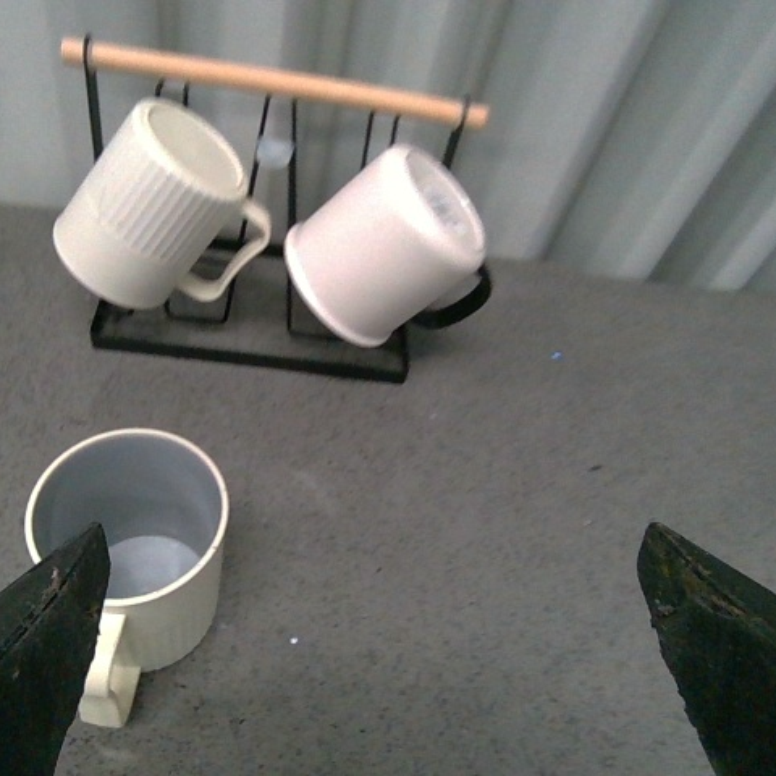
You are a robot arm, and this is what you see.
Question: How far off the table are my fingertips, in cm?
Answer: approx. 24.3cm

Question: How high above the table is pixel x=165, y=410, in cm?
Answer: approx. 0.0cm

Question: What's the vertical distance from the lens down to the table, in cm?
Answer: approx. 33.0cm

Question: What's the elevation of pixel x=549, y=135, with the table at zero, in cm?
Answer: approx. 11.3cm

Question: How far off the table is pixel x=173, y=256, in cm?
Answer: approx. 10.0cm

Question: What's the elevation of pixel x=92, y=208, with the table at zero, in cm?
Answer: approx. 11.9cm

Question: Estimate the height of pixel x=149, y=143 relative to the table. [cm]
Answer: approx. 16.1cm

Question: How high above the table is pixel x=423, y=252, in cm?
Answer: approx. 13.3cm

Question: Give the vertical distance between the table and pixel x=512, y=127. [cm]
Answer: approx. 11.0cm

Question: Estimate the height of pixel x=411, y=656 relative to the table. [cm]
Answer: approx. 0.0cm

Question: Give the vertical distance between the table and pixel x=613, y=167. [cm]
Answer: approx. 8.2cm

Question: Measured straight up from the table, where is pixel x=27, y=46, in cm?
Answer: approx. 13.4cm

